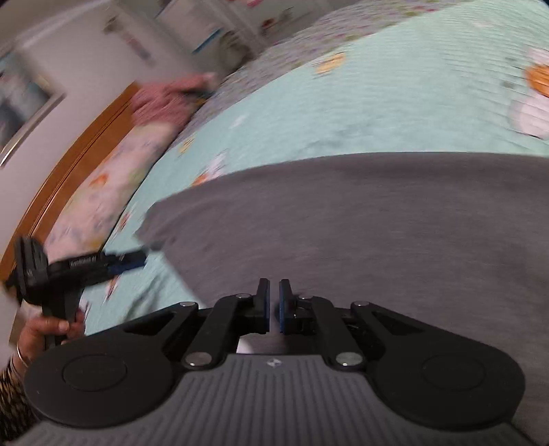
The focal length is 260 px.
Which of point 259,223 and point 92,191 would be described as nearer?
point 259,223

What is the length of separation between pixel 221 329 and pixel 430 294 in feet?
0.359

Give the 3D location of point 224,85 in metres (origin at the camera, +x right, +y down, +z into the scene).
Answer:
(-0.283, -0.765, 1.250)

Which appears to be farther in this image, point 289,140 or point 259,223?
point 289,140

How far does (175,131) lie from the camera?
119.4 centimetres

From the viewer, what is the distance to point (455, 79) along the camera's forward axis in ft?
0.611

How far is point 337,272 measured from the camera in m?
0.164

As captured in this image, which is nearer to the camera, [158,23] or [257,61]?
[257,61]

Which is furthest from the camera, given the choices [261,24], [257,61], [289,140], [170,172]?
[261,24]

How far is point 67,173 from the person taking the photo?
1.179m

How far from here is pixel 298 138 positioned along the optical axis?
31.8 centimetres

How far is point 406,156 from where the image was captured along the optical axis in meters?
0.175

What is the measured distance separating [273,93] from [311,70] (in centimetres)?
10.6

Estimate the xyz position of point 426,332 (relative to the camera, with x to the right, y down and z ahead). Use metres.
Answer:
(0.045, 0.033, 0.061)

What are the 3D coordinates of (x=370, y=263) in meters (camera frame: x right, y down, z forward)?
(0.060, 0.025, 0.152)

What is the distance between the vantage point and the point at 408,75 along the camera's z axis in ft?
0.798

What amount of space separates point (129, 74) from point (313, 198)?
7.668ft

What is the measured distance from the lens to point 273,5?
1.516 m

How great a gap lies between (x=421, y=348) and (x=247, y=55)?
8.327 feet

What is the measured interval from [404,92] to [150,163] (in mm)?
1128

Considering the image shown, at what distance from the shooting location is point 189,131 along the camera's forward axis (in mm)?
1011

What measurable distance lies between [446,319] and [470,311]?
14 millimetres

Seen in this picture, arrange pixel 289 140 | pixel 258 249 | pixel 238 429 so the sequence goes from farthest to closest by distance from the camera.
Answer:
1. pixel 289 140
2. pixel 258 249
3. pixel 238 429
